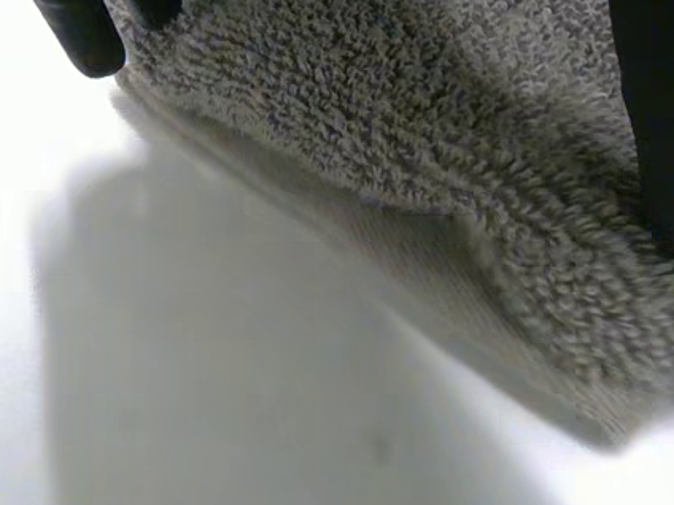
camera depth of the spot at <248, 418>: 10 inches
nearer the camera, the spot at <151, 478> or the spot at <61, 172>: The spot at <151, 478>
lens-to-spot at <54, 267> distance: 12 inches
